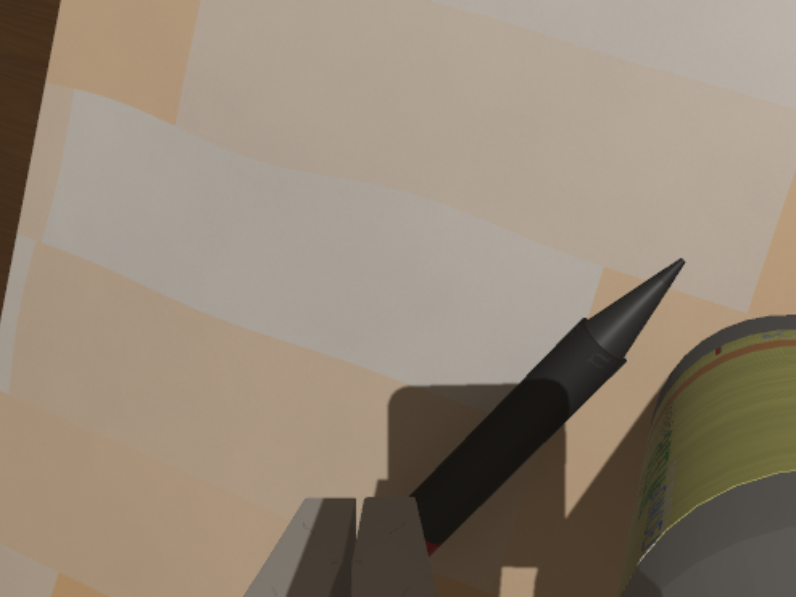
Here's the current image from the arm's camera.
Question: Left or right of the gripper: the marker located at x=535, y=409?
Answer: Going by the photo, right.

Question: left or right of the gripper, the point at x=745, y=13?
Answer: The point at x=745, y=13? right.

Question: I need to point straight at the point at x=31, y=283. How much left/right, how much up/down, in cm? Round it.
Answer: 10 cm left and 1 cm up to line up with the point at x=31, y=283.

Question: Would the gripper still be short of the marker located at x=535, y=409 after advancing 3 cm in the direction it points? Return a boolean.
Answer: true

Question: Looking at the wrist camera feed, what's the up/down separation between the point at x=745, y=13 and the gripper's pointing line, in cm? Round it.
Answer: Just 8 cm up.

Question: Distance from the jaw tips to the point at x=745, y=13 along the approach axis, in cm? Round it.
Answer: Around 7 cm to go.

